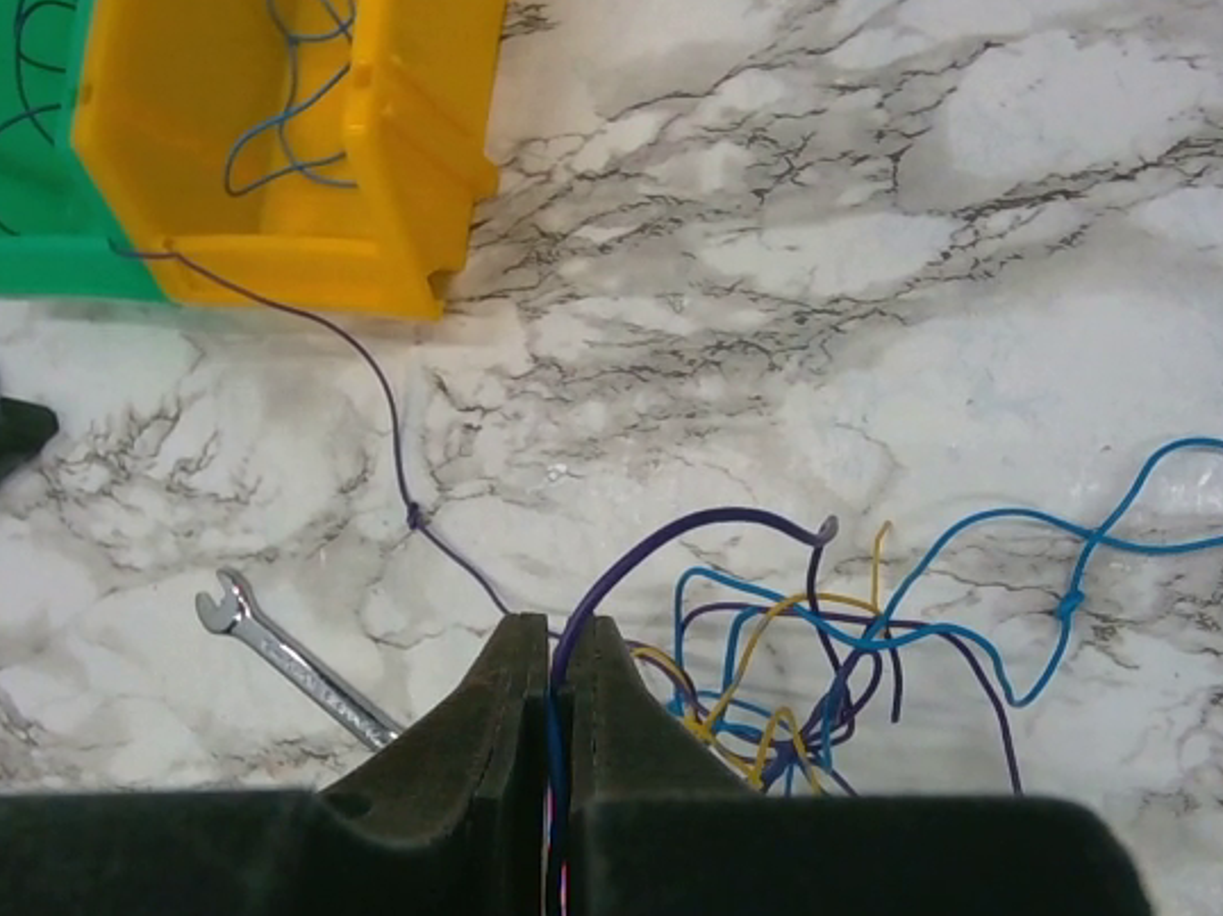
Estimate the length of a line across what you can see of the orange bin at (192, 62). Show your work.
Real size ≈ 13.3 cm
Edges: (76, 115), (482, 143)
Apparent size = √((482 − 76)² + (143 − 115)²) = 407 px
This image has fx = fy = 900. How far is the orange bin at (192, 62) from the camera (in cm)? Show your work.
Depth = focal length × real size ÷ apparent size = 900 × 13.3 ÷ 407 = 29.4 cm
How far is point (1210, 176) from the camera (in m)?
0.235
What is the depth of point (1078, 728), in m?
0.237
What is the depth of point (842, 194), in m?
0.273
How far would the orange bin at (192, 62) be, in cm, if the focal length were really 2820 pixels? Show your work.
Depth = focal length × real size ÷ apparent size = 2820 × 13.3 ÷ 407 = 92.2 cm
